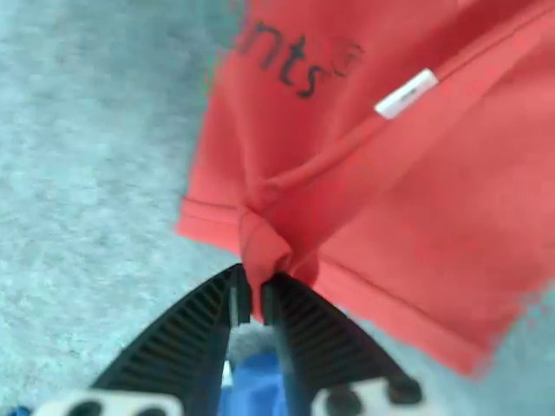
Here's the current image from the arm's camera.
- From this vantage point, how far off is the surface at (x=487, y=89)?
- 14.2 cm
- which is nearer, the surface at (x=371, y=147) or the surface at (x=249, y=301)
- the surface at (x=249, y=301)
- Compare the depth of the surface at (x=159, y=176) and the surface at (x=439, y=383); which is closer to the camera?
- the surface at (x=159, y=176)
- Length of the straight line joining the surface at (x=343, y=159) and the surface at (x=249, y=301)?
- 6.5 cm
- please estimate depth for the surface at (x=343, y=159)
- 15.1 cm
